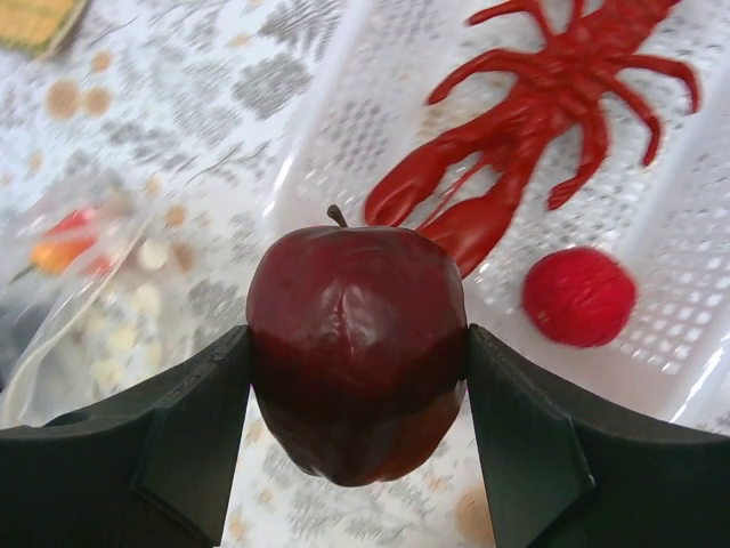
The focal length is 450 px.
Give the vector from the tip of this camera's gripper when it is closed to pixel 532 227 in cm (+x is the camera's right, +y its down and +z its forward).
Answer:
(12.5, -5.7, 18.3)

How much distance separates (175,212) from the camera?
0.40 metres

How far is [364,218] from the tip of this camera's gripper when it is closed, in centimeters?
19.1

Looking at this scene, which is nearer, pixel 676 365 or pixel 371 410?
pixel 371 410

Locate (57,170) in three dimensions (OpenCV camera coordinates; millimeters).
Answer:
(-301, -106, 433)

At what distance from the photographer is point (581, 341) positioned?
276 mm

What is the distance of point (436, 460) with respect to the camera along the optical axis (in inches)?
13.76

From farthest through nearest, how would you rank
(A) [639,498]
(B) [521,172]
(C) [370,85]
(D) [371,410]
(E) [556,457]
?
(C) [370,85] → (B) [521,172] → (D) [371,410] → (E) [556,457] → (A) [639,498]

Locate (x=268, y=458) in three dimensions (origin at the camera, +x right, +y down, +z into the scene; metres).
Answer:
(-0.082, 0.152, 0.380)

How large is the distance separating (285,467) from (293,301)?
294 mm

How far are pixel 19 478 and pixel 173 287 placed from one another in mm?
376

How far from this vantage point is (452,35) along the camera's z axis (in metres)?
0.35

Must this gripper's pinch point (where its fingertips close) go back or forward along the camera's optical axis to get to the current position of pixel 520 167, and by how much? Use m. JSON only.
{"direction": "forward", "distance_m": 0.149}

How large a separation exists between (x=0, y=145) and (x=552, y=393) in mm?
566

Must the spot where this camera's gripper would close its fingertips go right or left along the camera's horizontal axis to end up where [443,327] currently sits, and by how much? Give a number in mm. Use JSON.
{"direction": "right", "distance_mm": 24}

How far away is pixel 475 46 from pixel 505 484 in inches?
13.16

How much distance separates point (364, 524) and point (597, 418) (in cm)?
33.8

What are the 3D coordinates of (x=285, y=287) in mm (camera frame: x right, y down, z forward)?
(-24, 2, 133)

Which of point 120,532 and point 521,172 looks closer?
point 120,532

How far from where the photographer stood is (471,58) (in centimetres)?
32.0

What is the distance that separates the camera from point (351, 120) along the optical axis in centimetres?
36.8

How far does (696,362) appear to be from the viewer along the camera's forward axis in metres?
0.31

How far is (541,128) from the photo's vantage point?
29.3 centimetres

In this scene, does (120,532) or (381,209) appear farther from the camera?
(381,209)

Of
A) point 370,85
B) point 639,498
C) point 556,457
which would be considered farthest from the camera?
point 370,85

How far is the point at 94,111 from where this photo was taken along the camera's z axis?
0.42 m

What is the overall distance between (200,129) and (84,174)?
0.421 ft
